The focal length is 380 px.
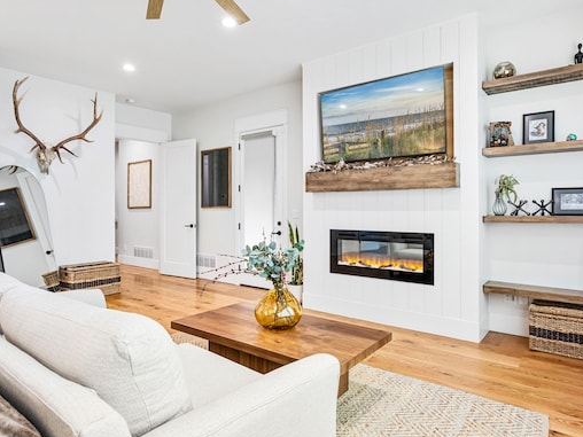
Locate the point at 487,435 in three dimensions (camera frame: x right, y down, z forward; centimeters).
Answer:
(96, 106, 181)

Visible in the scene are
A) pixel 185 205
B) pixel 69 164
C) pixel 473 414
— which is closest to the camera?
pixel 473 414

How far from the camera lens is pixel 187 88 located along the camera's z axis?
5.37 meters

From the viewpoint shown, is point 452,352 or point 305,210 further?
point 305,210

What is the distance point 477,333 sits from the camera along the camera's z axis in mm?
3136

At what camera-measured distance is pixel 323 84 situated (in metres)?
4.17

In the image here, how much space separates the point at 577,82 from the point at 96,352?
3778 mm

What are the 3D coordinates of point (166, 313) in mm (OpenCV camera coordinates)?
(-1307, 1008, 4100)

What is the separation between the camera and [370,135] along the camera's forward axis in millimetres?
3791

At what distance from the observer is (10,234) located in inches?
174

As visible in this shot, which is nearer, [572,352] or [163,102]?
[572,352]

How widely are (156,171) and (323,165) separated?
177 inches

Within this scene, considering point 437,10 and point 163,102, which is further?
point 163,102

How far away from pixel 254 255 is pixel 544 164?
2.66 metres

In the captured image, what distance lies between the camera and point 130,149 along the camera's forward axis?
818cm

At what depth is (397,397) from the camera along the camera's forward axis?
2.20m

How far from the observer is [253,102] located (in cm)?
551

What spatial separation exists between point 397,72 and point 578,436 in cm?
309

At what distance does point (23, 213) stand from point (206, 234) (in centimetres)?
239

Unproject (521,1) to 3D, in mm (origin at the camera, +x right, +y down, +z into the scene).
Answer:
(1832, -1723, 2993)

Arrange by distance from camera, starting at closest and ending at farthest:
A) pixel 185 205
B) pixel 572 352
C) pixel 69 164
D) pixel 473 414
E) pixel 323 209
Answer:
pixel 473 414
pixel 572 352
pixel 323 209
pixel 69 164
pixel 185 205

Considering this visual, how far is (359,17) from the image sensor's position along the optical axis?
10.9 feet

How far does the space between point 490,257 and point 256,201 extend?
3.30 meters
